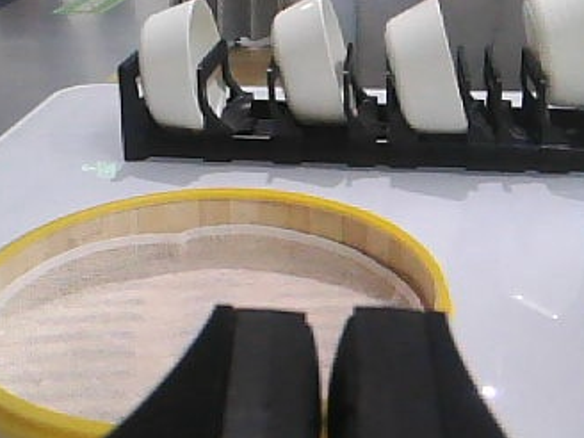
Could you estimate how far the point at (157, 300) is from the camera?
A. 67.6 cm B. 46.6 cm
B. 46.6 cm

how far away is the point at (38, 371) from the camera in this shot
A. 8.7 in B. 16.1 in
B. 16.1 in

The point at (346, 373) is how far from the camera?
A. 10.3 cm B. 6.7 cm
A. 10.3 cm

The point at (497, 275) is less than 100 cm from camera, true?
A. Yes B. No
A. Yes

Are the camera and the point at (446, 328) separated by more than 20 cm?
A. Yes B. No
B. No

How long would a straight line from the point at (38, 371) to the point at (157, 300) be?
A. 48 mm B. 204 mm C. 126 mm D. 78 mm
D. 78 mm

